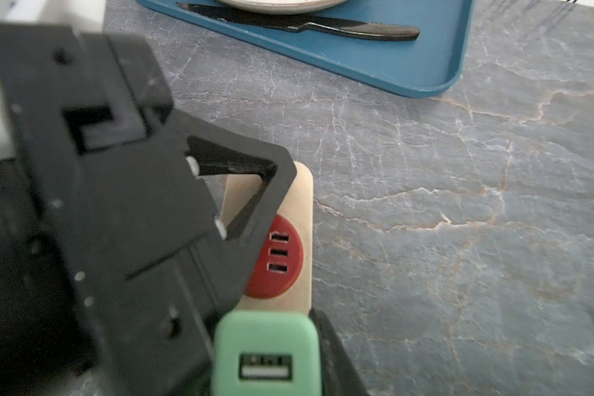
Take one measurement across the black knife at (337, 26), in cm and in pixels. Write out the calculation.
Real span ≈ 20.2 cm
Edges: (188, 11), (419, 35)
Span in the image = √((419 - 188)² + (35 - 11)²) = 232 px
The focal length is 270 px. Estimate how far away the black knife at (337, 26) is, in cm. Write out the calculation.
Depth = focal length · real span / span in the image = 270 · 20.2 / 232 = 23.5 cm
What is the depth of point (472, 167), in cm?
17.8
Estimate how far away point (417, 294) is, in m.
0.14
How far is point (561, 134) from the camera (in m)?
0.19
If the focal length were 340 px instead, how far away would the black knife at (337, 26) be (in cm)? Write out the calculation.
Depth = focal length · real span / span in the image = 340 · 20.2 / 232 = 29.6 cm
